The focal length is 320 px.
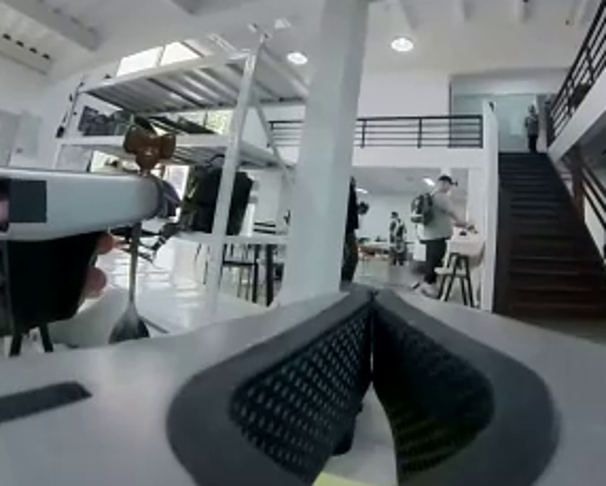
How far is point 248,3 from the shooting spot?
1.95 meters

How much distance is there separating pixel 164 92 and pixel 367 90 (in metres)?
6.49

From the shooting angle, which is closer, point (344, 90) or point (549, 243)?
point (344, 90)

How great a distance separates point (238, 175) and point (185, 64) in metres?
0.76

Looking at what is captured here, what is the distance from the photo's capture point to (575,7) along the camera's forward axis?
3.93 meters

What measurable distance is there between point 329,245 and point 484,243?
2.19m

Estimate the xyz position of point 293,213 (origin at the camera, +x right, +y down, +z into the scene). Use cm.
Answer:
(-5.0, -14.6, 163.9)

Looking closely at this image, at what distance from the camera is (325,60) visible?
1.56 metres

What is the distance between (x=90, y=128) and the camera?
2.23 m

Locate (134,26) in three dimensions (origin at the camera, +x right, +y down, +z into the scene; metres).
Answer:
(-1.932, -2.117, 2.826)

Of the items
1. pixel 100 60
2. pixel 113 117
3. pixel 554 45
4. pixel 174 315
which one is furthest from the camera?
pixel 554 45

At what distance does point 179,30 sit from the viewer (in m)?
2.50

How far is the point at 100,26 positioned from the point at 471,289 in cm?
495.7

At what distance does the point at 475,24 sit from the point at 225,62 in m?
7.42

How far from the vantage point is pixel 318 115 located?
5.157ft

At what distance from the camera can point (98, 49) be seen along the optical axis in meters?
3.26

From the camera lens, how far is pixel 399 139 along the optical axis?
6972 mm

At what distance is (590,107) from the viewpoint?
2.80 m

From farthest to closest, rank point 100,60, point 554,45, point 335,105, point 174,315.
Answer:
point 554,45, point 100,60, point 174,315, point 335,105

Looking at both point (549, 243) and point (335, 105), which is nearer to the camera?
point (335, 105)

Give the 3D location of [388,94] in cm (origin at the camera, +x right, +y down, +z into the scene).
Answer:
(204.3, -359.3, 705.1)

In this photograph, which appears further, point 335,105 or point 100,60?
point 100,60

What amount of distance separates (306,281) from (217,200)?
568 mm
